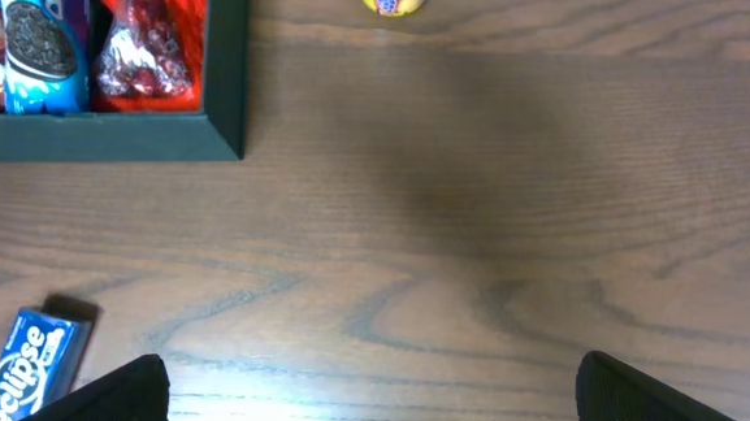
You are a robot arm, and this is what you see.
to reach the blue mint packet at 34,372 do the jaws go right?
No
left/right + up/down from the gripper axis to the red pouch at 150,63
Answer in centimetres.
Left by 14.3 centimetres, up by 5.8 centimetres
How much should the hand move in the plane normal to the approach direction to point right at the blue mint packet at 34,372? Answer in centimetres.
Left by 20.5 centimetres, down by 11.4 centimetres
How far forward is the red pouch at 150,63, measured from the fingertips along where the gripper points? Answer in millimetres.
222 millimetres
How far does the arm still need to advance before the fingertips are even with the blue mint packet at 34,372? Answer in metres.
0.125 metres
